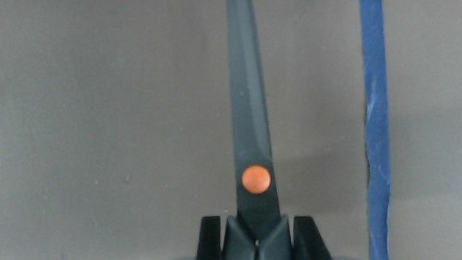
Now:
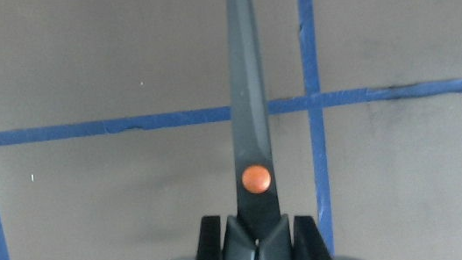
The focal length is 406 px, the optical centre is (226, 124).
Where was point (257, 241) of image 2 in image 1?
moved
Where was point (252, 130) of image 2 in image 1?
moved
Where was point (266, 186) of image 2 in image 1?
moved
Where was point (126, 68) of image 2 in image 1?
out of view
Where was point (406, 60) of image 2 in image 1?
out of view
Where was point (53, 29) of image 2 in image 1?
out of view
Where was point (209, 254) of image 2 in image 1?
on the gripper
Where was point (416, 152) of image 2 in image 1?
out of view
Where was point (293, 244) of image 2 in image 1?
on the gripper
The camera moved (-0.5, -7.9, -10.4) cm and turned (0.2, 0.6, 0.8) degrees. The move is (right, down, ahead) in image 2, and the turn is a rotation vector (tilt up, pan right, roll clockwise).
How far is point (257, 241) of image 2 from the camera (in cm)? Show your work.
Same point in image 1: it moved, so can't triangulate
Estimated depth ≈ 14.7 cm
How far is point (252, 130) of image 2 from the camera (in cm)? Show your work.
Same point in image 1: it moved, so can't triangulate
Estimated depth ≈ 14.5 cm
